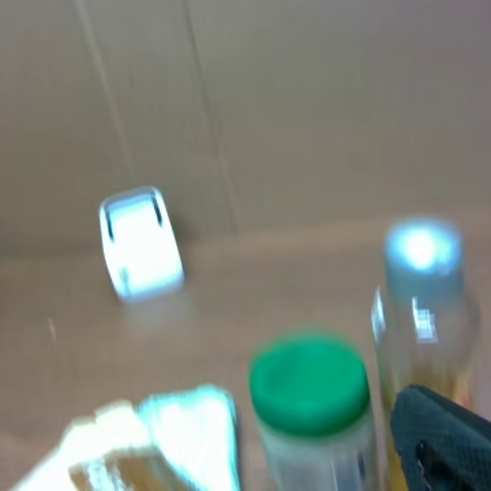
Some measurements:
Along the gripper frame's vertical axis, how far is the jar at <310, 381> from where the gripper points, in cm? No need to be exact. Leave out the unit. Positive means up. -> -10
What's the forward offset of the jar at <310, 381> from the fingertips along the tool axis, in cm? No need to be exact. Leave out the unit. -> 11
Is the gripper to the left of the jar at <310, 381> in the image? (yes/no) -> yes
